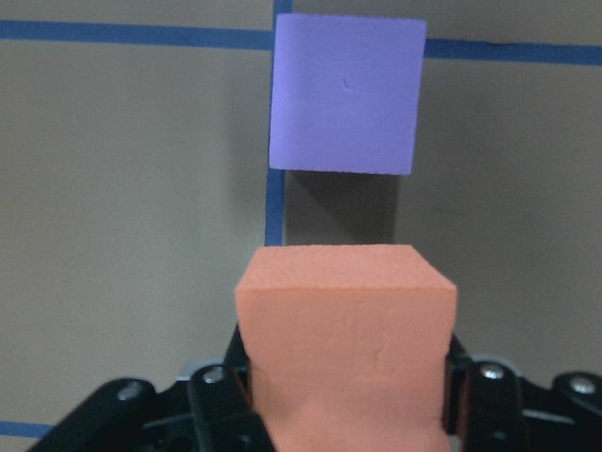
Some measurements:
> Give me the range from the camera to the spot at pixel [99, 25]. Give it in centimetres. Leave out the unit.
22.5
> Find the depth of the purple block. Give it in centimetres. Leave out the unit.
15.9
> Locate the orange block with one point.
[345, 330]
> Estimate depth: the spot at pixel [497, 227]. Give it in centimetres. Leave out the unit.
23.2
